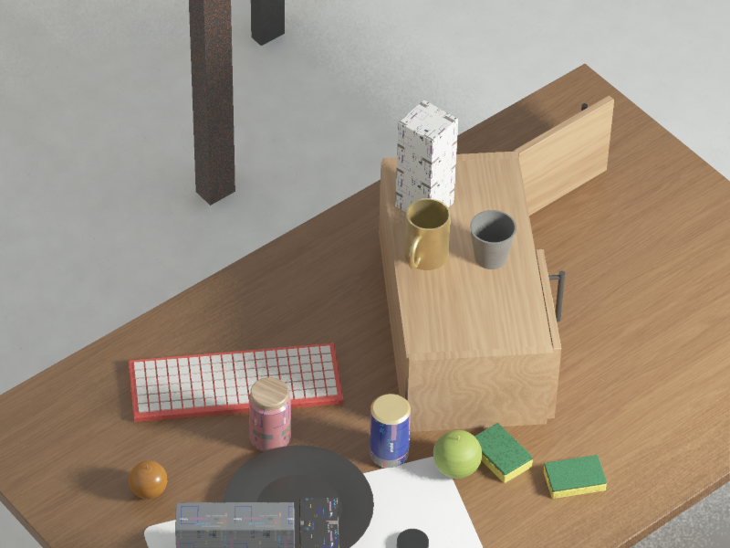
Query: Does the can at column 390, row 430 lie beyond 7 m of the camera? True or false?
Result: false
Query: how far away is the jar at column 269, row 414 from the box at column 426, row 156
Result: Approximately 0.51 m.
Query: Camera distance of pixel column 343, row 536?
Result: Roughly 4.79 m.
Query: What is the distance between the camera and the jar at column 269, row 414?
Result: 4.85 m or so.
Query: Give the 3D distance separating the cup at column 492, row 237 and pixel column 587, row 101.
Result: Somewhere around 0.62 m.
